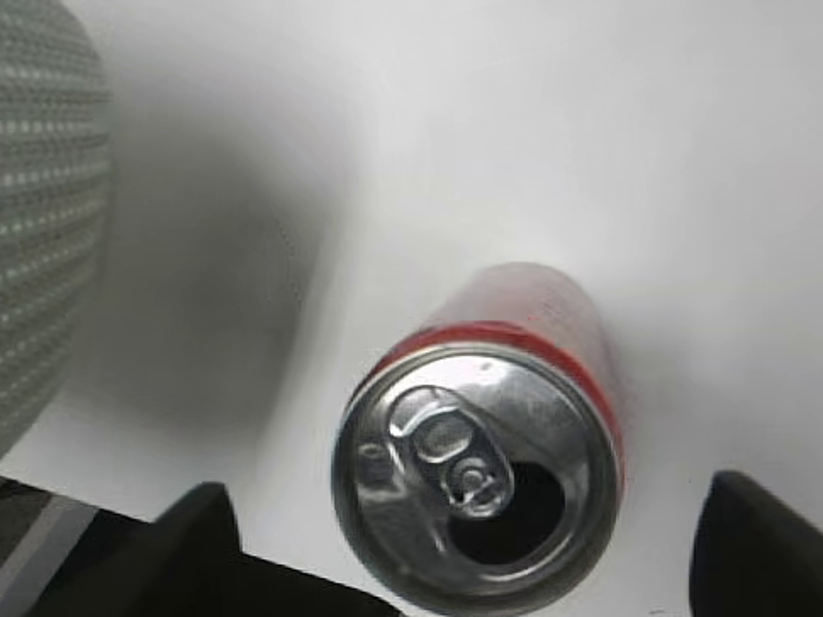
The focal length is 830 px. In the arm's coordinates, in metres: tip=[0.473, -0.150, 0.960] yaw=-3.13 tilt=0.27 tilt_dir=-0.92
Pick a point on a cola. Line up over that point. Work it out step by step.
Cola: pixel (482, 472)
Where the gripper would land: (493, 474)
Error right in the image ≈ -0.002 m
Error up in the image ≈ 0.001 m
Image right, in the arm's axes = (cos(yaw), sin(yaw)) = (cos(-3.13), sin(-3.13)) = (-1.000, -0.012)
Image up, in the arm's axes = (-sin(yaw), cos(yaw)) = (0.012, -1.000)
Move = error right · image right + error up · image up = -0.002 · (-1.000, -0.012) + 0.001 · (0.012, -1.000) = (0.002, -0.001) m
New position = tip + move = (0.473, -0.150) + (0.002, -0.001) = (0.475, -0.151) m
Distance to move = √(0.002² + (-0.001)²) = 0.002 m
Lined up to begin with (within 0.02 m)? 0.002 < 0.02, so yes
